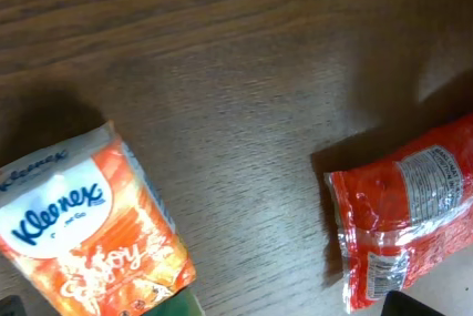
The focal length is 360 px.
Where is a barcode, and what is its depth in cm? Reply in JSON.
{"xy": [387, 272], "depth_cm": 21.0}
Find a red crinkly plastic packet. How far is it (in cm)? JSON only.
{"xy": [423, 201], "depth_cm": 18.5}
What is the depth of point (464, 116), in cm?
19.7
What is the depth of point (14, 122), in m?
0.124
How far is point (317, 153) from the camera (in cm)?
18.3
